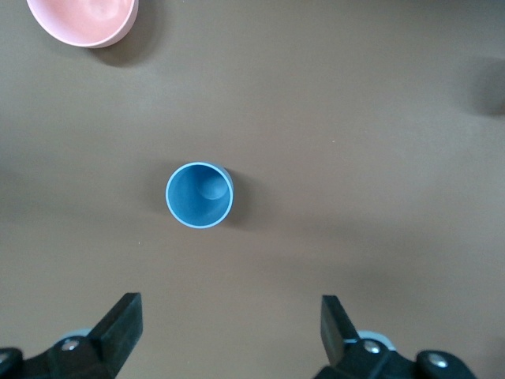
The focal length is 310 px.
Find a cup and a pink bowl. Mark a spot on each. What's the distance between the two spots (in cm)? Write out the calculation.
Cup: at (199, 195), depth ≈ 46.0 cm
Pink bowl: at (91, 24), depth ≈ 41.5 cm
Difference in the image plane ≈ 27.5 cm
Depth difference = 46.0 - 41.5 = 4.5 cm
Distance = sqrt(difference in the image plane^2 + depth difference^2) = sqrt(27.5^2 + 4.5^2) = 27.9 cm
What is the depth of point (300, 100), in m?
0.439
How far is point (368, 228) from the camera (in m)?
0.471
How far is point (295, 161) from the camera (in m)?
0.455
